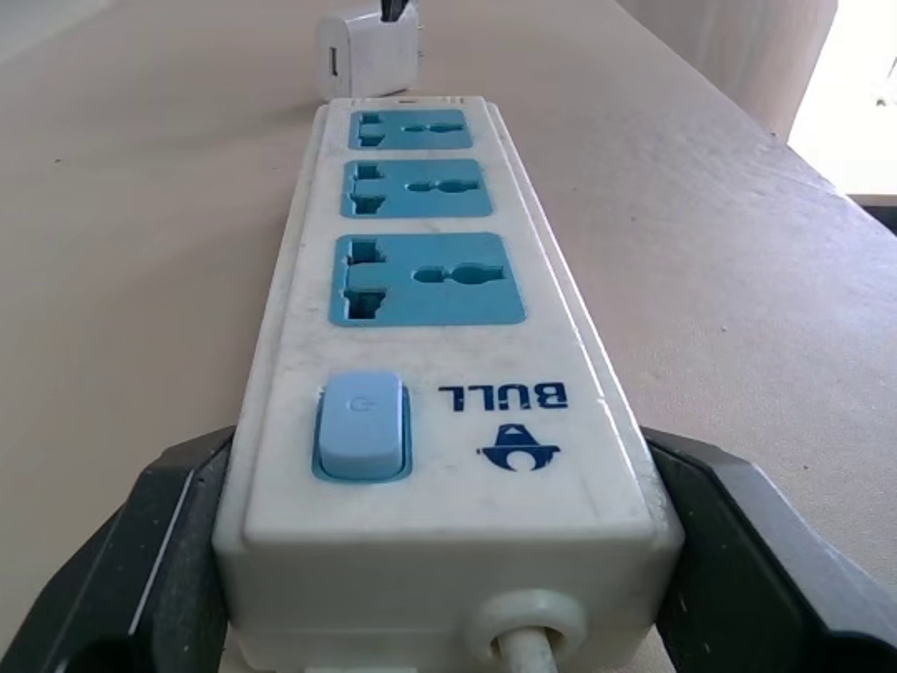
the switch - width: 11 mm
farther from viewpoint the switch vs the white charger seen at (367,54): the white charger
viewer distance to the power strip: 80 mm
